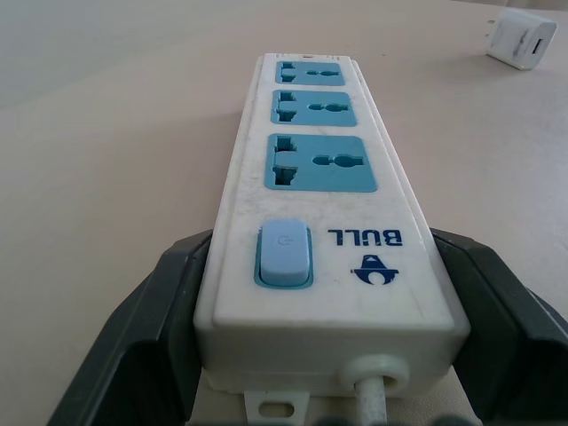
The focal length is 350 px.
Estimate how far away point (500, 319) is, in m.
0.061
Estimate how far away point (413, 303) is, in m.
0.070
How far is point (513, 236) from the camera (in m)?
0.134
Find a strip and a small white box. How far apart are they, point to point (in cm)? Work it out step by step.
Strip: at (320, 169), depth ≈ 10.5 cm
Small white box: at (522, 41), depth ≈ 27.1 cm
Offset in the image plane ≈ 21.4 cm
Depth offset = 27.1 - 10.5 = 16.6 cm
Straight-line distance = sqrt(offset in the image plane^2 + depth offset^2) = sqrt(21.4^2 + 16.6^2) = 27.1 cm
